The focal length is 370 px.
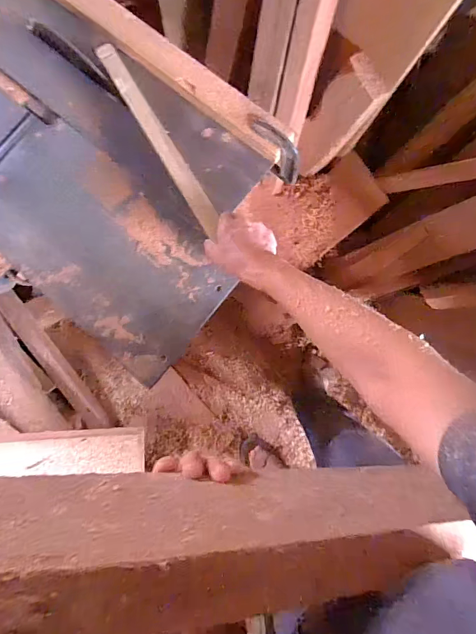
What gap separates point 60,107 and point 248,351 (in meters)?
0.91

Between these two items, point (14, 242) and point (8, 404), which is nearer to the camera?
point (14, 242)

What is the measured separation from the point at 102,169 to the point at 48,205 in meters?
0.12

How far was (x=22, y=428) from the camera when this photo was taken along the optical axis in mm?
1083

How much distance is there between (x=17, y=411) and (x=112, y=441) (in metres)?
0.39

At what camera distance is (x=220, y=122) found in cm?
62.1

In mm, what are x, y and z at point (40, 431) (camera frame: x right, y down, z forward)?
(-573, 325, 1125)

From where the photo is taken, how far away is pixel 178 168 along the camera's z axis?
23.30 inches

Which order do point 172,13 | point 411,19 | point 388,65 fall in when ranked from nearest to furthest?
point 411,19 → point 388,65 → point 172,13

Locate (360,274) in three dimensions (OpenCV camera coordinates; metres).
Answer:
(0.360, -0.130, 1.089)

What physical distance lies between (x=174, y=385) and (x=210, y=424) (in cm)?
17.8

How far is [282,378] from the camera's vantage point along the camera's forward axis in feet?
4.29

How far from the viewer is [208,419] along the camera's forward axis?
4.232 feet

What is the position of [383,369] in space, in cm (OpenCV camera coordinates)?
(13.0, 4.5, 33.9)

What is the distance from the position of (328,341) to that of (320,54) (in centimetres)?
70.3

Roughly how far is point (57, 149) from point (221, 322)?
79.1 centimetres

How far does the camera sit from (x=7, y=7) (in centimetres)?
69.1

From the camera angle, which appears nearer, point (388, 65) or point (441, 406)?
point (441, 406)

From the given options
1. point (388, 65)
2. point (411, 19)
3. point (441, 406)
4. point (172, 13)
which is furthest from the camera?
point (172, 13)

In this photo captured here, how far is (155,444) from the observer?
125.4 centimetres

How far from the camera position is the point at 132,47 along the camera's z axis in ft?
2.05

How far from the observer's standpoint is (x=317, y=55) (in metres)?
0.75
